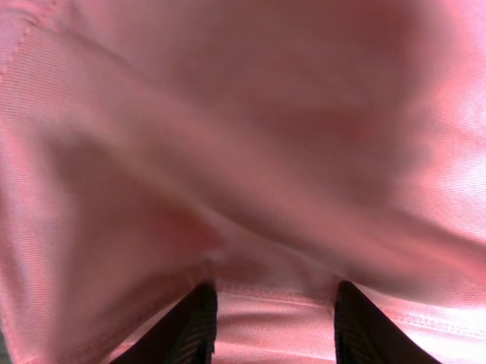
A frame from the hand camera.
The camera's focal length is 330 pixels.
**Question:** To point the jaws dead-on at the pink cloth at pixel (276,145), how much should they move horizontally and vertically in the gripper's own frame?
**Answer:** Right by 0.003 m, up by 0.042 m.

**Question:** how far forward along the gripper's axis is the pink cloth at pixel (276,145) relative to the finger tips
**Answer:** 0.011 m.

